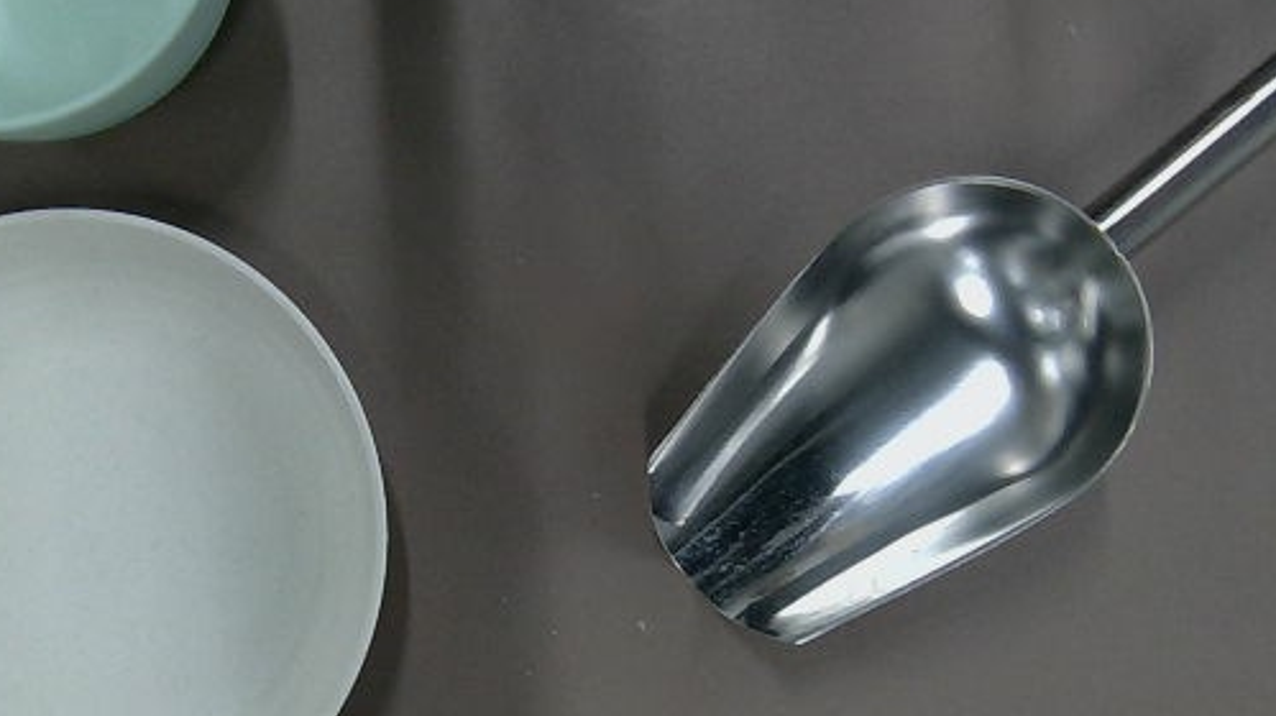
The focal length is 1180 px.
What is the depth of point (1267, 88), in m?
0.306
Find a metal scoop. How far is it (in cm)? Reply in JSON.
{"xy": [947, 377], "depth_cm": 33.4}
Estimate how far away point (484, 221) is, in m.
0.373
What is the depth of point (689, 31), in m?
0.369
